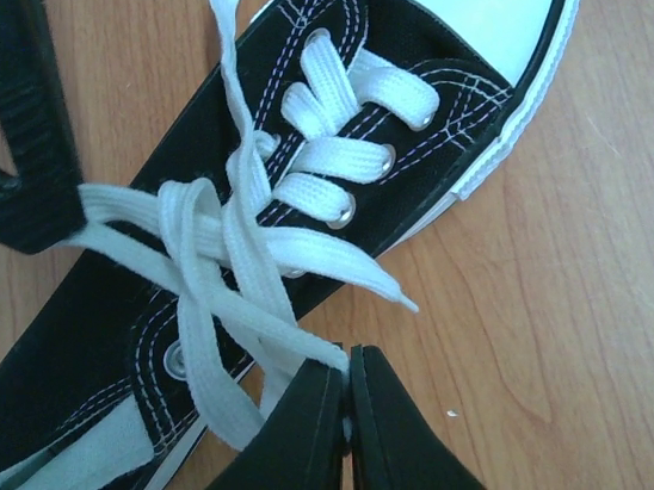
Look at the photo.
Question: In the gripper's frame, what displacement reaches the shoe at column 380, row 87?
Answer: 0.8 centimeters to the right; 4.9 centimeters up; 4.5 centimeters forward

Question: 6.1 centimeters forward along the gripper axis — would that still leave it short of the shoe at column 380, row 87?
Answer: nope

